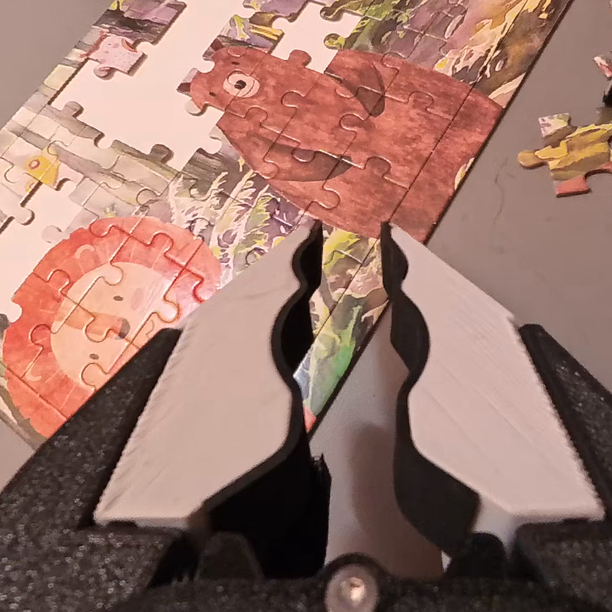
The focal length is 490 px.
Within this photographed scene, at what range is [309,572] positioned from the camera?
0.500 feet

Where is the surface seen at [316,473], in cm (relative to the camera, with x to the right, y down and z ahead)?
(0.5, 5.2, 15.9)

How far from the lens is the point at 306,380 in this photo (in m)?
0.170

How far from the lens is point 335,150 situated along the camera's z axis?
0.196 meters

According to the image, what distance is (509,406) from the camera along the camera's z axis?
0.248ft

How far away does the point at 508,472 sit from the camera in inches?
2.63

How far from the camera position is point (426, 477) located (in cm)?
7.2

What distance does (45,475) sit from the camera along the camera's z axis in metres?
0.073

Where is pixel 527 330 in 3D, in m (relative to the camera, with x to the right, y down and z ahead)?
(0.043, 0.005, 0.089)

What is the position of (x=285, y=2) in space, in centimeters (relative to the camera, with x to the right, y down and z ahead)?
(-0.8, -14.5, 23.0)

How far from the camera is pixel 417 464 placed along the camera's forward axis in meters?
0.072

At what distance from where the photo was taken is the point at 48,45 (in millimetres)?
271
